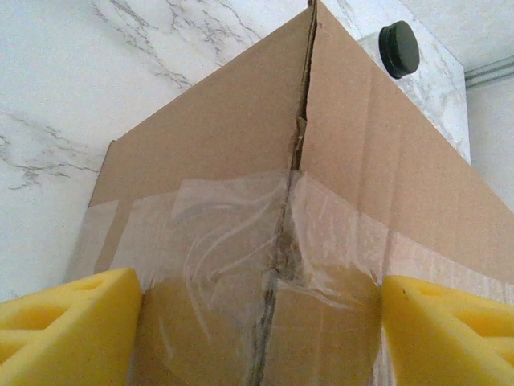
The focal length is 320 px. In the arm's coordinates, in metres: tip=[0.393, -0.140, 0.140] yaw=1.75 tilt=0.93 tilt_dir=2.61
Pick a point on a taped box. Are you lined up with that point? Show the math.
Taped box: at (291, 182)
Spot straight below the gripper: (259, 289)
Offset right in the picture ≈ -0.013 m, after correcting for the viewing angle (in raw pixels, the point is right of the landing spot)
Offset up in the picture ≈ 0.028 m
Picture right, in the arm's axes = (cos(yaw), sin(yaw)) = (cos(1.75), sin(1.75)) = (-0.178, 0.984)
Picture up, in the arm's axes = (-sin(yaw), cos(yaw)) = (-0.984, -0.178)
Move = offset right × picture right + offset up × picture up = -0.013 × (-0.178, 0.984) + 0.028 × (-0.984, -0.178) = (-0.025, -0.018) m
Goal = tip + move = (0.393, -0.140) + (-0.025, -0.018) = (0.368, -0.158) m
Length of the move = √((-0.025)² + (-0.018)²) = 0.031 m
Lined up (within 0.02 m)? 0.031 ≥ 0.02, so no
